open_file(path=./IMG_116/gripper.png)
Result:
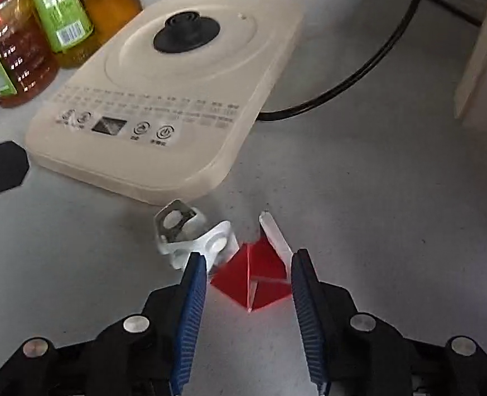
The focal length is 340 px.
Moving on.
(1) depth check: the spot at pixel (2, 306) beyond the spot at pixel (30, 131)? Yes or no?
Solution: No.
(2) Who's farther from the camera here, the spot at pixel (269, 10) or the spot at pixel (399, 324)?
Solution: The more distant is the spot at pixel (269, 10).
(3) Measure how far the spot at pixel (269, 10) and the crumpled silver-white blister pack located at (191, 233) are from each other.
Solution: It comes to 21.6 cm.
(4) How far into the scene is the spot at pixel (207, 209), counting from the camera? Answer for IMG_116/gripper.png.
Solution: About 19.2 cm.
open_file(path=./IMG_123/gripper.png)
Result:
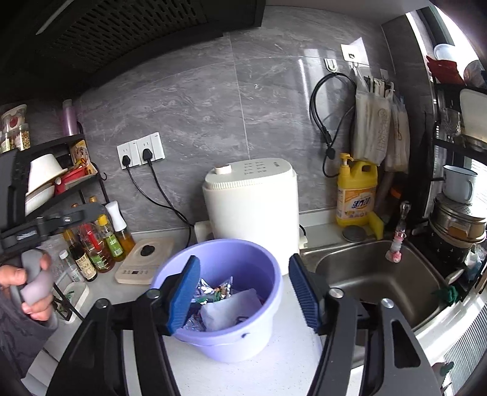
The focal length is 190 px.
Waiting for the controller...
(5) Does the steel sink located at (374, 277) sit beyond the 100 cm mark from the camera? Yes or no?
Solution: No.
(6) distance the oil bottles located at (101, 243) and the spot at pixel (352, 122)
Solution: I'd say 92.9 cm.
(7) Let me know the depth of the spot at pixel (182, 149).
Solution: Roughly 52.8 cm.
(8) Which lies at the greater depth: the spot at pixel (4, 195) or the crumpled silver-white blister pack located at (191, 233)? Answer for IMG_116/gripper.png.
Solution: The spot at pixel (4, 195) sits farther back.
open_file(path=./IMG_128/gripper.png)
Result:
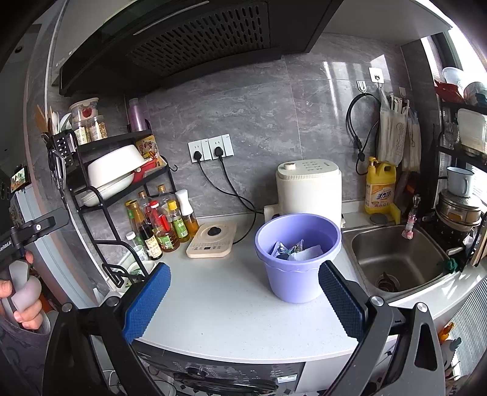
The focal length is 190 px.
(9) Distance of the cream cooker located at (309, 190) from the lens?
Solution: Somewhere near 49.1 cm.
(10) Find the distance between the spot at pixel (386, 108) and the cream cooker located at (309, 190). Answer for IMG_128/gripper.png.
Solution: Somewhere around 49.5 cm.
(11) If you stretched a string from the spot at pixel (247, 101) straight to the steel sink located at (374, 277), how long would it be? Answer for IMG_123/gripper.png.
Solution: Just about 70.1 cm.
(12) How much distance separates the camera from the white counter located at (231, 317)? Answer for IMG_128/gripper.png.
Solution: The white counter located at (231, 317) sits about 40.9 cm away.
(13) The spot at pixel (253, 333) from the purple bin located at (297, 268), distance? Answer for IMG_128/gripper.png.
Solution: Looks like 19.2 cm.
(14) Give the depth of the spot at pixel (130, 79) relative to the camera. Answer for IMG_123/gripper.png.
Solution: 41.4 cm or so.
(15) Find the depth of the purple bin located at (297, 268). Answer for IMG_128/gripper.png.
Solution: About 32.3 cm.
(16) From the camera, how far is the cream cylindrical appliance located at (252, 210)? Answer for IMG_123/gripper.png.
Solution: Roughly 35.1 cm from the viewpoint.
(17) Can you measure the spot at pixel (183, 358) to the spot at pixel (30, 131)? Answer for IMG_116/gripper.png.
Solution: It's about 22.0 cm.
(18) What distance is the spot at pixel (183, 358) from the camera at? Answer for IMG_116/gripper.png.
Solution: About 8.0 cm.
